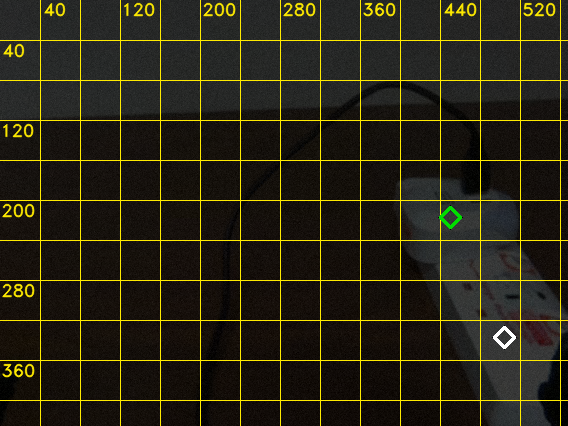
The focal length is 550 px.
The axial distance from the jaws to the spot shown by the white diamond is 6.3 in.
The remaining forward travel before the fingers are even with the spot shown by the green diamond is 8.8 in.
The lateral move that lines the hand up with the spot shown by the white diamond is 5.1 in to the right.
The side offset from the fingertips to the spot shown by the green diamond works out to 4.5 in to the right.
